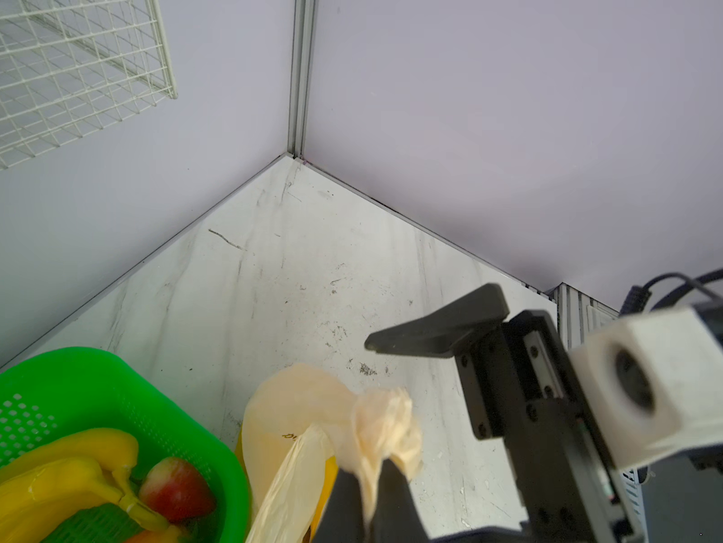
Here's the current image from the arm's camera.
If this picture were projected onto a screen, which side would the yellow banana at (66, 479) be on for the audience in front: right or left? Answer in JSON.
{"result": "left"}

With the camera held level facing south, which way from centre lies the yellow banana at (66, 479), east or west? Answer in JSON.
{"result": "east"}

